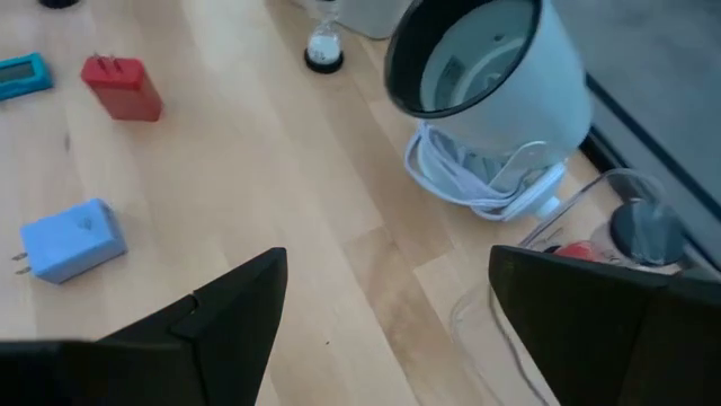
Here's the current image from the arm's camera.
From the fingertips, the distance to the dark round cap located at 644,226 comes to 22.7cm.
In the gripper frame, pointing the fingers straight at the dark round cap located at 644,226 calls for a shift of 18.1cm right and 4.5cm down.
